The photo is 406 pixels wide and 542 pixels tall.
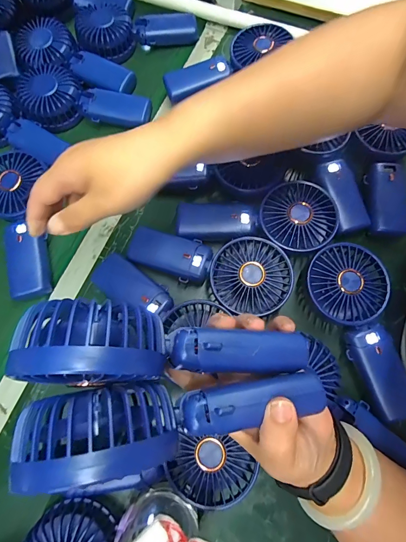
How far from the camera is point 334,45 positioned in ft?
0.785

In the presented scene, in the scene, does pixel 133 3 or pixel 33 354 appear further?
pixel 133 3

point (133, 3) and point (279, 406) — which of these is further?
point (133, 3)

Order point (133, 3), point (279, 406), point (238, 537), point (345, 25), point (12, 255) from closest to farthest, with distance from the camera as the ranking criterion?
point (279, 406)
point (345, 25)
point (238, 537)
point (12, 255)
point (133, 3)

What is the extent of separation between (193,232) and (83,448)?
0.260 m

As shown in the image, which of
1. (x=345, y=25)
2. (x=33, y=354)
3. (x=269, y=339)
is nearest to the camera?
(x=33, y=354)

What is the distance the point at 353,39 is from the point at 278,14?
1.137ft

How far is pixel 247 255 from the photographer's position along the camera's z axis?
37.9 cm

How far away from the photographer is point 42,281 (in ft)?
1.215

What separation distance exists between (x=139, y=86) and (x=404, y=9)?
43.9 cm

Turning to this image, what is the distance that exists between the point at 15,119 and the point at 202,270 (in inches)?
13.10

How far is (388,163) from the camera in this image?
15.29 inches

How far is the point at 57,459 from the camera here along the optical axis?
0.486 ft

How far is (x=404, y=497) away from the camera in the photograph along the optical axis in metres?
0.262

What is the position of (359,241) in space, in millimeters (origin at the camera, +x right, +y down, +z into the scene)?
(198, -38, 403)

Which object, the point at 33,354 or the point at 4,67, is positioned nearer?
the point at 33,354

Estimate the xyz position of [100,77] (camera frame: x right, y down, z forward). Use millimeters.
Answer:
(-148, -278, 447)

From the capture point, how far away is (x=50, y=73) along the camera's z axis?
427mm

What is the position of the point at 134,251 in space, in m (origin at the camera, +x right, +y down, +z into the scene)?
(-0.078, -0.023, 0.360)

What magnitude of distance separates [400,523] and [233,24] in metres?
0.623

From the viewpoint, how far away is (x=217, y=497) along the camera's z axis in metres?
0.295

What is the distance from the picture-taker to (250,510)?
32.1 cm

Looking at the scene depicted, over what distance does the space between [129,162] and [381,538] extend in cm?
33.3
